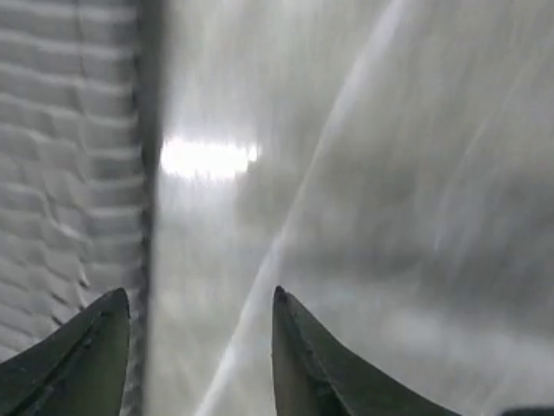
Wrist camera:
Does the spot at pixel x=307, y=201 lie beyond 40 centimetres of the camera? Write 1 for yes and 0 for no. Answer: 0
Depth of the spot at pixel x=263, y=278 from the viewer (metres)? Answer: The camera sees the spot at pixel x=263, y=278 at a depth of 0.186 metres.
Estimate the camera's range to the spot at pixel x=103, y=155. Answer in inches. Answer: The spot at pixel x=103, y=155 appears at a camera distance of 7.4 inches.
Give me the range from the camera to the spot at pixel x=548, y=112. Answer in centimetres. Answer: From where the picture was taken, the spot at pixel x=548, y=112 is about 15.1 centimetres away.
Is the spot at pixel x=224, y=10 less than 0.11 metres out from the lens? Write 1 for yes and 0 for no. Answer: 0
